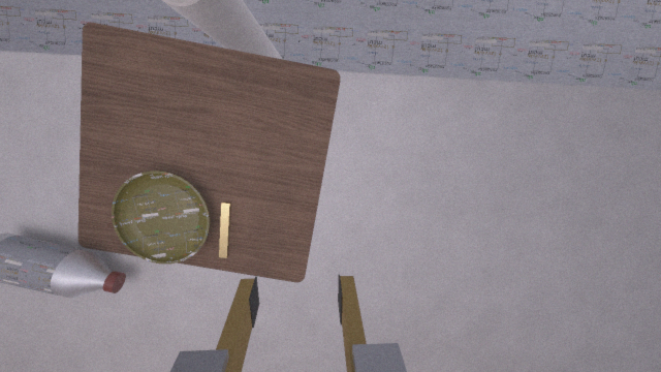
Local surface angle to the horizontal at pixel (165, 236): 0 degrees
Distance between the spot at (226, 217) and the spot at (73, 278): 22.0 cm
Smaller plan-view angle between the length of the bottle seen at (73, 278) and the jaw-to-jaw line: 15 degrees
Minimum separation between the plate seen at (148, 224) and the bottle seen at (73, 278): 3.1 cm
